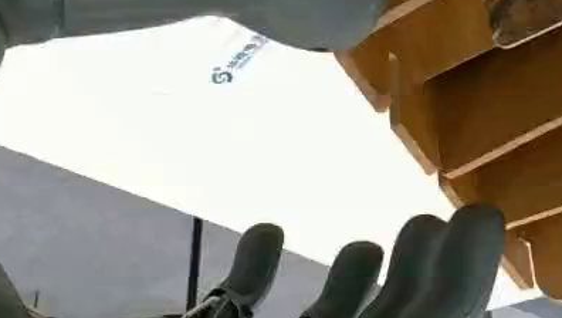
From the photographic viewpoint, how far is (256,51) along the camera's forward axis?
0.275 m

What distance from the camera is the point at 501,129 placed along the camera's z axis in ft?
0.560

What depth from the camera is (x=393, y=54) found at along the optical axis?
0.185 metres

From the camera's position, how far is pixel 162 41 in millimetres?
270

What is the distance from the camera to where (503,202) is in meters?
0.187
